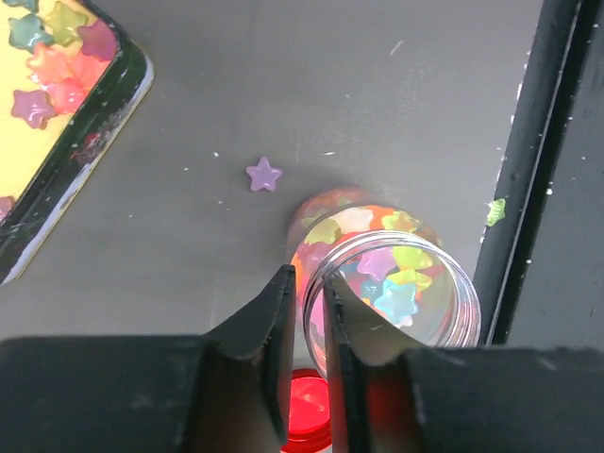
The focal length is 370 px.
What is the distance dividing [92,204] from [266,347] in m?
0.205

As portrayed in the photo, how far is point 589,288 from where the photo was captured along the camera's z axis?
11.07 inches

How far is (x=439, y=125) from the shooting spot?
0.809ft

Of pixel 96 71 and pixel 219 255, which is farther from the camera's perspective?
pixel 219 255

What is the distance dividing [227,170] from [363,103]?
97 millimetres

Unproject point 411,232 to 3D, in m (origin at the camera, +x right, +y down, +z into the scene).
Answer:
(0.046, 0.002, 0.161)

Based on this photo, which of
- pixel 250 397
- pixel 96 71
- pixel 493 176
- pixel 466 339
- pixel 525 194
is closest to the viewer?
pixel 250 397

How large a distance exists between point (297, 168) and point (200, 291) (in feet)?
0.342

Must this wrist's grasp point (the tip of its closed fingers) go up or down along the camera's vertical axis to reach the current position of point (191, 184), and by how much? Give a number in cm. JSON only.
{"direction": "up", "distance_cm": 4.6}

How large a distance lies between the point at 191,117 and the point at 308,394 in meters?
0.207

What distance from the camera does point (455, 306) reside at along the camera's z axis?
158 millimetres

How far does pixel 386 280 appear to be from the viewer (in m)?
0.163

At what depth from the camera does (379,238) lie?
152 mm

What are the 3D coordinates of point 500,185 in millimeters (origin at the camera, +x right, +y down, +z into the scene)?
(146, -31, 276)

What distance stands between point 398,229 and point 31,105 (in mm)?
213

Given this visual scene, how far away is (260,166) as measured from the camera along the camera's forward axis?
234 millimetres

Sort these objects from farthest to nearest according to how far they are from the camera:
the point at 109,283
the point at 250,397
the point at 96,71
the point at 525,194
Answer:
1. the point at 525,194
2. the point at 109,283
3. the point at 96,71
4. the point at 250,397

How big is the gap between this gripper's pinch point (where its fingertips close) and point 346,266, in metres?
0.021

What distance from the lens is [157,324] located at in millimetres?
248

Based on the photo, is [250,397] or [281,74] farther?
[281,74]

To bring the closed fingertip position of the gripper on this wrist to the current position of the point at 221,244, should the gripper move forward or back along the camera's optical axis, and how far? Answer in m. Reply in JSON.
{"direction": "forward", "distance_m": 0.094}

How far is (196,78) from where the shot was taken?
22.1 cm

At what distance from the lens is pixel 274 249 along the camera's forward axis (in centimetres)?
24.8

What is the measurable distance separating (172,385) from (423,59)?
25.4 cm

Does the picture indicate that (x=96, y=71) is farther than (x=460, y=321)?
Yes

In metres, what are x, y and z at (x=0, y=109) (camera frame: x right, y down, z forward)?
(-0.173, -0.067, 0.206)

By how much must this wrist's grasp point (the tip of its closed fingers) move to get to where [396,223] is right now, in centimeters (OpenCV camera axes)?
(4.0, -2.1, 1.9)
